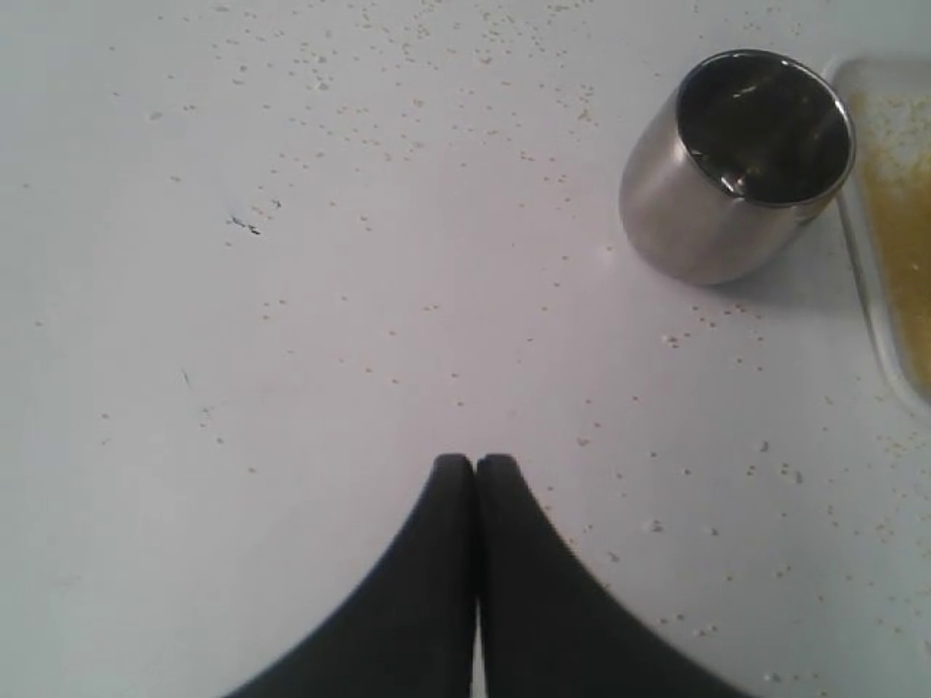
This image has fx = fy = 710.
In the real world, how wide is the small steel cup near (745, 156)? Answer: I'd estimate 63 mm.
